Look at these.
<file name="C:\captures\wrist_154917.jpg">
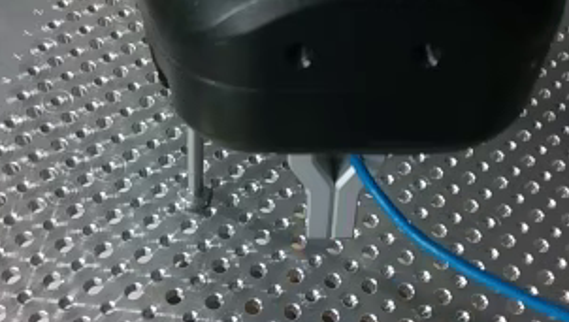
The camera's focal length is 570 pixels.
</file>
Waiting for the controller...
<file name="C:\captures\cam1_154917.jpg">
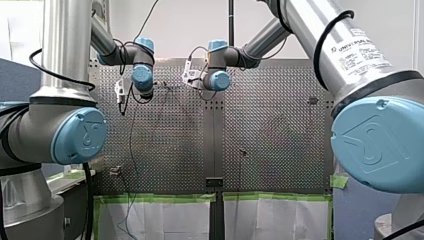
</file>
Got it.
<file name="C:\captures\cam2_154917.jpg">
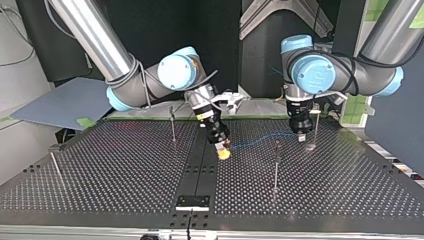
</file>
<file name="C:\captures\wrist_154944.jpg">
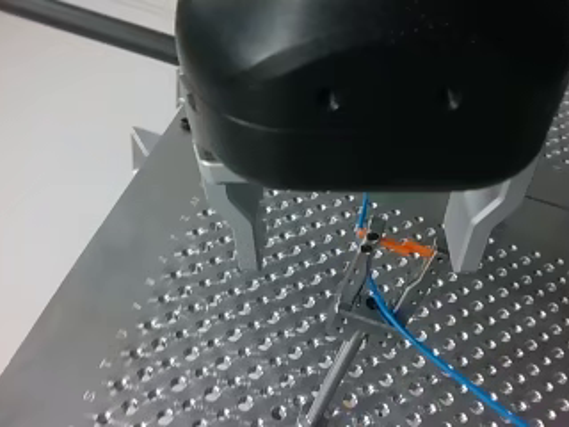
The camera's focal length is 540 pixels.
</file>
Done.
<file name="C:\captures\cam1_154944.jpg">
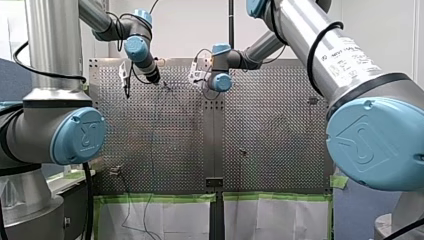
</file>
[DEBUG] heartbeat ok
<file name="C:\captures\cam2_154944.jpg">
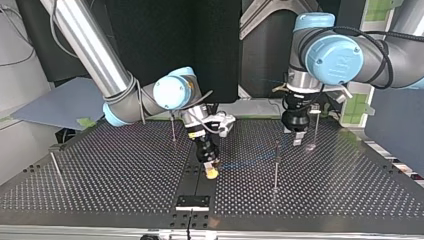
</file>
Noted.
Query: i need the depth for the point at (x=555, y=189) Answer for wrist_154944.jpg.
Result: 49.2 cm
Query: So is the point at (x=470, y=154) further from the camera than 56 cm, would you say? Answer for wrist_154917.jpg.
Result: no
